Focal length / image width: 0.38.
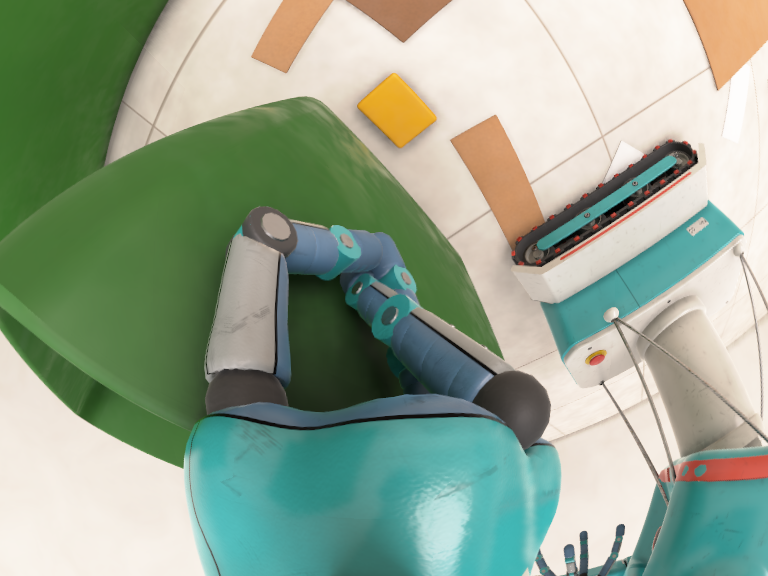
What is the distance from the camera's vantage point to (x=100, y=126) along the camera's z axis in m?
0.32

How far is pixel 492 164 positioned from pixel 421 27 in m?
0.26

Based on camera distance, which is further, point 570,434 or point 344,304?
point 570,434

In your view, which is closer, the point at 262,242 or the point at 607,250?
the point at 262,242

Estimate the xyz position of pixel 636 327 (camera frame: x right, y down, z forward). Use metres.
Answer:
(0.448, 0.070, 0.384)

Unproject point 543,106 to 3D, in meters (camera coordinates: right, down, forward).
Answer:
(0.261, -0.298, 0.369)

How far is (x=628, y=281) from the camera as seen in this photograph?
0.40m

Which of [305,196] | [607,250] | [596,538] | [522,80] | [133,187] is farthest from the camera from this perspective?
[596,538]

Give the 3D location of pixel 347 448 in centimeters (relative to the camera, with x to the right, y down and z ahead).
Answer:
(-0.4, 1.9, 3.1)

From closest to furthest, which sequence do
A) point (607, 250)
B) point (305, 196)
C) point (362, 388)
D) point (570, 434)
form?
1. point (362, 388)
2. point (305, 196)
3. point (607, 250)
4. point (570, 434)

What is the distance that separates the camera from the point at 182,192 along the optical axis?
0.237ft

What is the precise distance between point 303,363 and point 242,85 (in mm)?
494

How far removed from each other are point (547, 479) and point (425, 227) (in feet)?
1.10

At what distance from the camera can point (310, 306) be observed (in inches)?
3.86

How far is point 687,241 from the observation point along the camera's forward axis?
1.066ft

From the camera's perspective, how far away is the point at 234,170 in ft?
0.33

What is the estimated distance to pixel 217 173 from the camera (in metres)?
0.09

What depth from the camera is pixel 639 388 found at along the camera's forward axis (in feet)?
3.78

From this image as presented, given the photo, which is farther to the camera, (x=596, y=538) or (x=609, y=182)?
(x=596, y=538)

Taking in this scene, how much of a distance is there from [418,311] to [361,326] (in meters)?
0.05

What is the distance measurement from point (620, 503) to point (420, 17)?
2327 mm

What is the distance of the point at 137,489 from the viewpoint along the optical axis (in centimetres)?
74.0

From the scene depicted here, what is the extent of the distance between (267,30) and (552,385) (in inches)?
54.17
